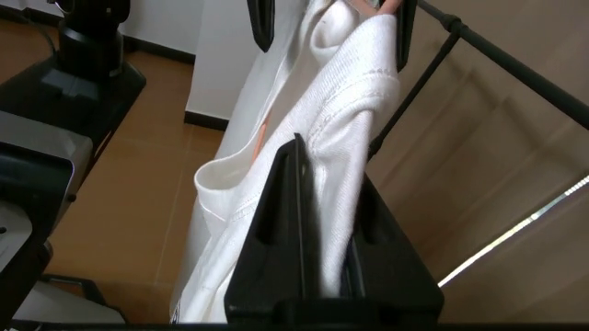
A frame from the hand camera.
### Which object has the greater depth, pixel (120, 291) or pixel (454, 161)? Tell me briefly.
It's pixel (120, 291).

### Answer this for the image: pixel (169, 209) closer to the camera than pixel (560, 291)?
No

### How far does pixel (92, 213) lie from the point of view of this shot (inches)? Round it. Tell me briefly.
About 47 inches from the camera.

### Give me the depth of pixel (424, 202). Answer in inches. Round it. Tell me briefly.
38 inches.

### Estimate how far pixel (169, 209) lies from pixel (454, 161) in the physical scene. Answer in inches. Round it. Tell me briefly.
That's roughly 46 inches.

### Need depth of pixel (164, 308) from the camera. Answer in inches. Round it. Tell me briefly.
It's 42 inches away.

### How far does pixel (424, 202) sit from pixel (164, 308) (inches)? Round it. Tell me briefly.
I'd say 39 inches.

